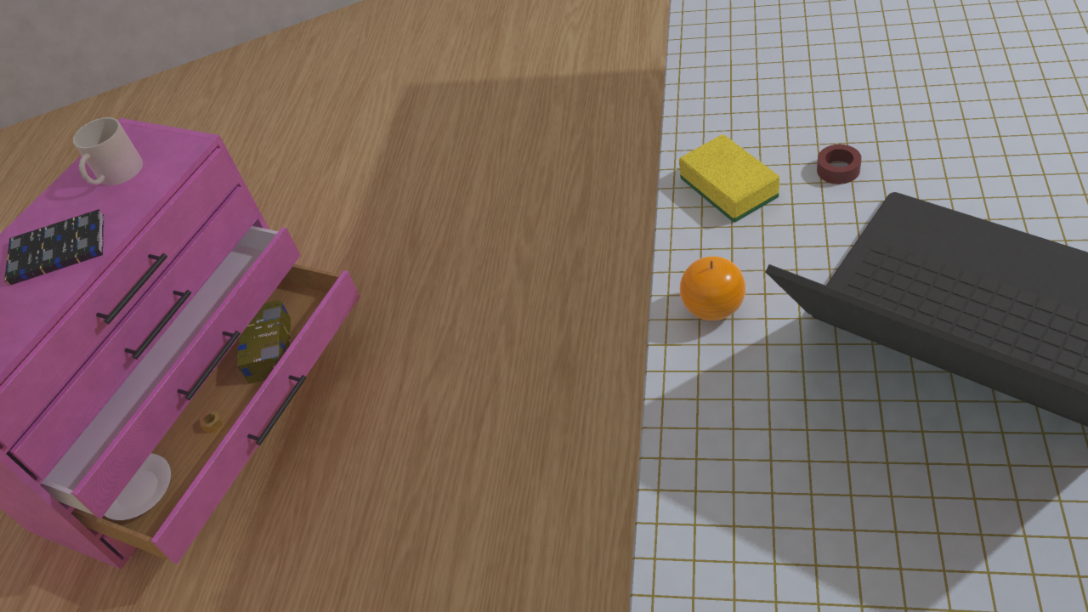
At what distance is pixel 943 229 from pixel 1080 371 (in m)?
0.215

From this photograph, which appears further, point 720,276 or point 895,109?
point 895,109

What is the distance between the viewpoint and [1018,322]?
3.078ft

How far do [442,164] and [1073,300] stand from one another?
184.9 centimetres

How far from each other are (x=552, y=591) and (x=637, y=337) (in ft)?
1.970

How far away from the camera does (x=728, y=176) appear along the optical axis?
1112 mm

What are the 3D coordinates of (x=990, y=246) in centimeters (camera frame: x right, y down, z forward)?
(47.4, -6.4, 100.8)

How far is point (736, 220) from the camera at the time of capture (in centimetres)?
110.5

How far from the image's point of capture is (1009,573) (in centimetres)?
79.3

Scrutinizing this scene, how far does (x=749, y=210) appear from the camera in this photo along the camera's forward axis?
1.108 metres

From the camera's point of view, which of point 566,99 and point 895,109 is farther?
point 566,99

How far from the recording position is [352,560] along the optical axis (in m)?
1.828

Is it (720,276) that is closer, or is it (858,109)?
(720,276)

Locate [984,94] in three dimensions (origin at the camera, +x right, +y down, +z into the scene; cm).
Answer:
(54.8, -26.3, 118.2)

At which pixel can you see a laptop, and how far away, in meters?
(966, 298), 0.968 meters

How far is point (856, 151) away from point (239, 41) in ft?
8.337

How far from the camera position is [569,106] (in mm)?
2644

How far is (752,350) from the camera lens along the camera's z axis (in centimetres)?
98.4
